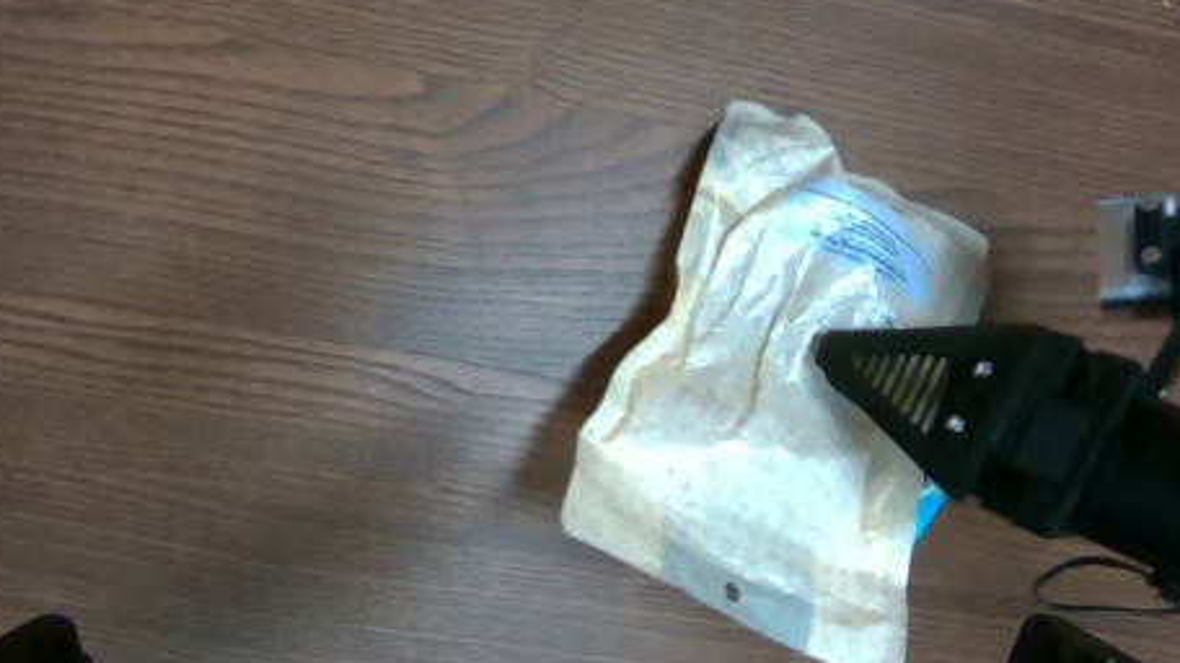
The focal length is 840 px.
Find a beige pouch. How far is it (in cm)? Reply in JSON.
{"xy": [743, 488], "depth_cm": 34.0}
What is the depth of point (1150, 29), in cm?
42.1
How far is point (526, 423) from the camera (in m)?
0.374
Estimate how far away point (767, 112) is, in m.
0.385
